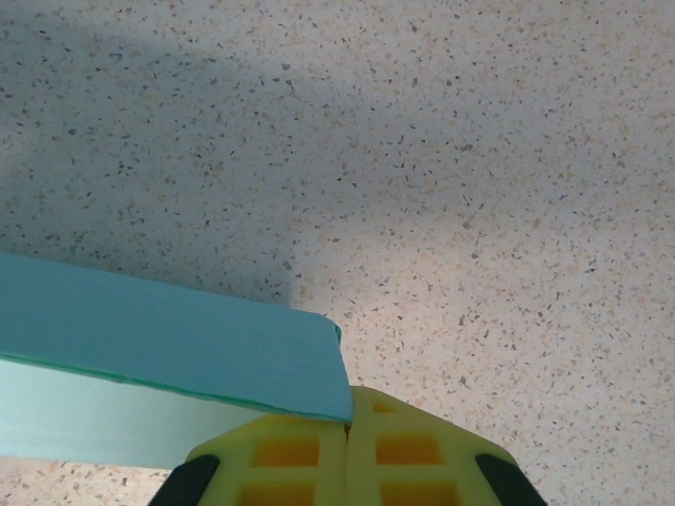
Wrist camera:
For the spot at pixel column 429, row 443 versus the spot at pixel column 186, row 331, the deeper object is the spot at pixel column 186, row 331.
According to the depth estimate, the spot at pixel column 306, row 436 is 7.0 cm from the camera.
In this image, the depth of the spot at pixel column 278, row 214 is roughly 21.1 cm.
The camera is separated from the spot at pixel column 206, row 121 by 20.9 cm.
